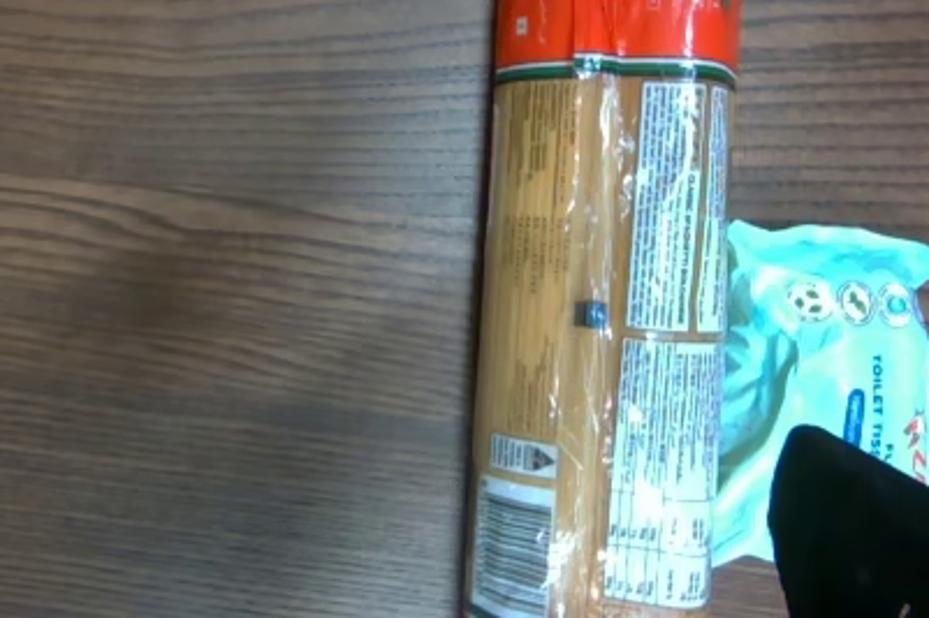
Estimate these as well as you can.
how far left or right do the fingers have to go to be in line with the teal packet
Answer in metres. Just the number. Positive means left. -0.150
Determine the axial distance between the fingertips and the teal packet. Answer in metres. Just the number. 0.129
